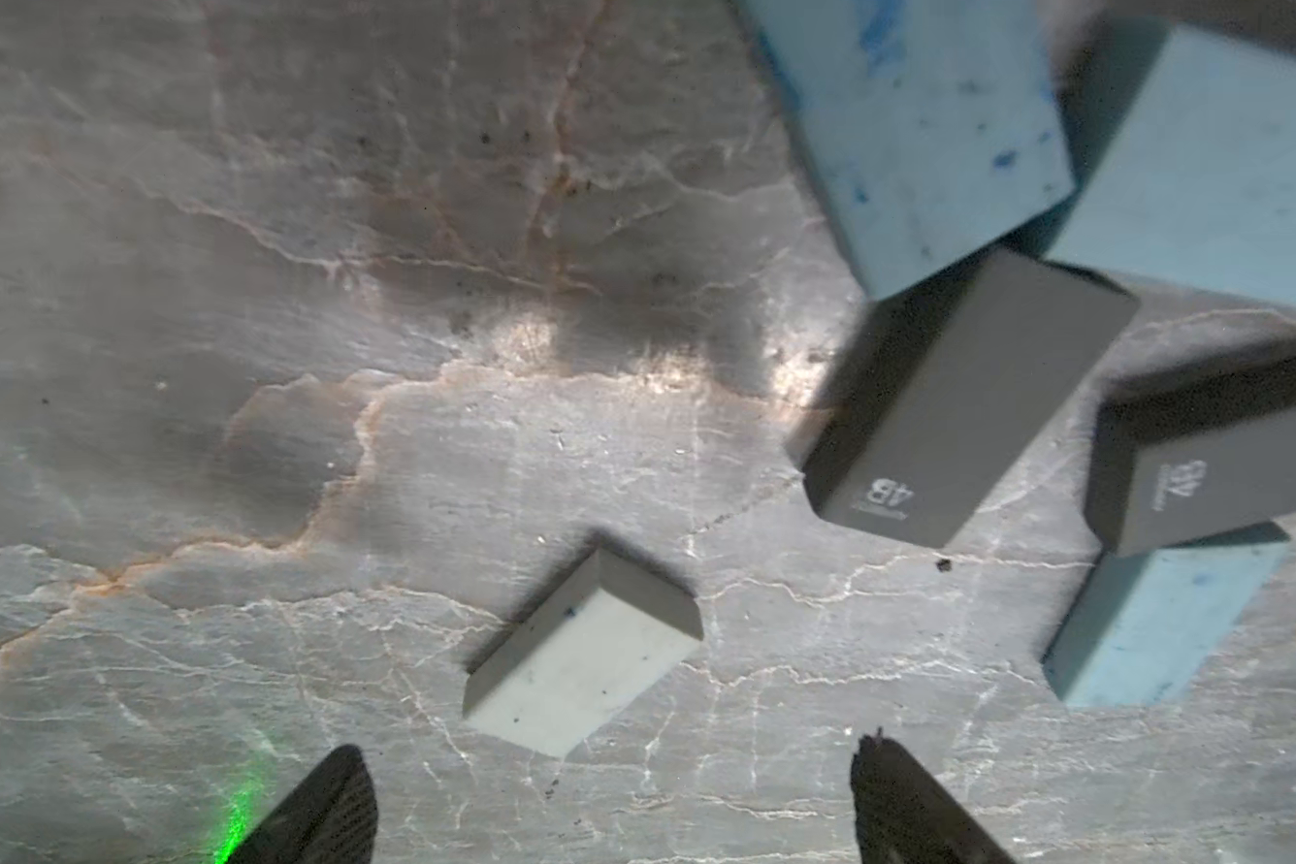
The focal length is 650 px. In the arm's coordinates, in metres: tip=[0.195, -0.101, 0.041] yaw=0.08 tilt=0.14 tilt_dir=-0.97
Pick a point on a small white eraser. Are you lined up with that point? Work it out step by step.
Small white eraser: pixel (608, 634)
Going straight down, the gripper lands at: (605, 638)
Error right in the image ≈ 0.000 m
Error up in the image ≈ 0.001 m
Image right, in the arm's axes = (cos(yaw), sin(yaw)) = (cos(0.08), sin(0.08)) = (0.997, 0.080)
Image up, in the arm's axes = (-sin(yaw), cos(yaw)) = (-0.080, 0.997)
Move = error right · image right + error up · image up = 0.000 · (0.997, 0.080) + 0.001 · (-0.080, 0.997) = (0.000, 0.001) m
New position = tip + move = (0.195, -0.101) + (0.000, 0.001) = (0.195, -0.100) m
Length of the move = √(0.000² + 0.001²) = 0.001 m
Lined up (within 0.02 m)? 0.001 < 0.02, so yes
